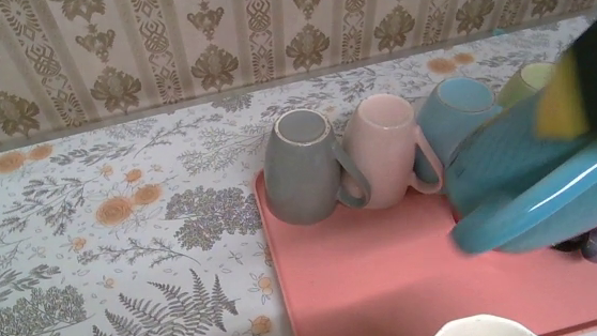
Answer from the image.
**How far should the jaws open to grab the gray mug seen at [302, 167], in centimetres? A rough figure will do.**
8 centimetres

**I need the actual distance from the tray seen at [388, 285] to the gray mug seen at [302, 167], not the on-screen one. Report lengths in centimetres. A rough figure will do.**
14 centimetres

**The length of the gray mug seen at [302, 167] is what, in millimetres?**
118 millimetres

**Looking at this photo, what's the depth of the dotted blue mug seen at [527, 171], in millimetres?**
194 millimetres

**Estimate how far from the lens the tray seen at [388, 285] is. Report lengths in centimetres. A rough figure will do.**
40 centimetres

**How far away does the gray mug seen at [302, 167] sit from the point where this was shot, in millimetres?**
386 millimetres

